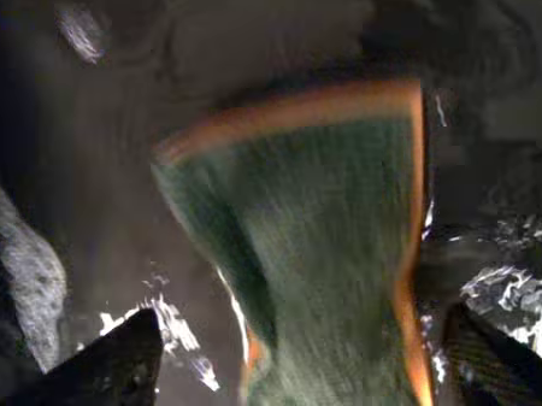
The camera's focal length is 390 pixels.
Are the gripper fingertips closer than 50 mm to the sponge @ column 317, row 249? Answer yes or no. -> yes
